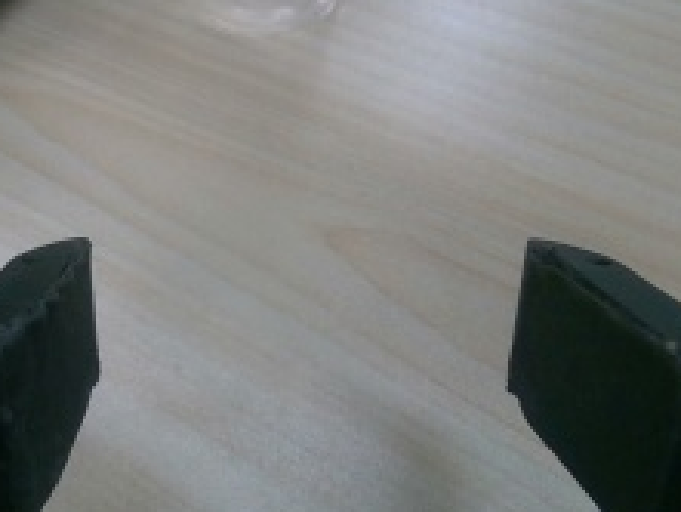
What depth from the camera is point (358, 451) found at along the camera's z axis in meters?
0.129

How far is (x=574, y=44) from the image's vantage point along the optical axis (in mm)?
199

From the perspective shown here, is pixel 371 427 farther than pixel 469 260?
No

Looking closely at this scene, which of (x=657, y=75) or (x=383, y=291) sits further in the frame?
(x=657, y=75)

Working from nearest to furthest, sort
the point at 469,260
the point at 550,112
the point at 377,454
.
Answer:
the point at 377,454 < the point at 469,260 < the point at 550,112

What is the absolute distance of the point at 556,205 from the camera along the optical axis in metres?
0.167

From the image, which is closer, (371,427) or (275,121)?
(371,427)

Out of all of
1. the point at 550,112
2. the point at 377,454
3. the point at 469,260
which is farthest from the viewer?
the point at 550,112

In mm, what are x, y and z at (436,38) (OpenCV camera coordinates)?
(26, -61, 192)

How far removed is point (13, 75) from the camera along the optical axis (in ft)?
0.539

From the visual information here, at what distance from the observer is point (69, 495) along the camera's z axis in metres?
0.116

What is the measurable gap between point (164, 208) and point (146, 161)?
15mm

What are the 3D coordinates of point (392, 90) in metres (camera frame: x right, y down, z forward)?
(0.013, -0.044, 0.179)

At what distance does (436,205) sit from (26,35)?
0.119 meters

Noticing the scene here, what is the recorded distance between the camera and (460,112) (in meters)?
0.178

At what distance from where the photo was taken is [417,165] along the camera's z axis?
16.7cm

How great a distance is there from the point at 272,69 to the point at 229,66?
1.2cm

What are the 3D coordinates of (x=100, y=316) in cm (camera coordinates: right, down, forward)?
(-5.0, 1.3, 13.5)

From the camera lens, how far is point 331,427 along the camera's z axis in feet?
0.428

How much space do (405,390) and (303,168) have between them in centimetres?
5.8

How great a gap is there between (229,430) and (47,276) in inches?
2.26

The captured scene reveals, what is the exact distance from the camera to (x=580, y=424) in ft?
0.282
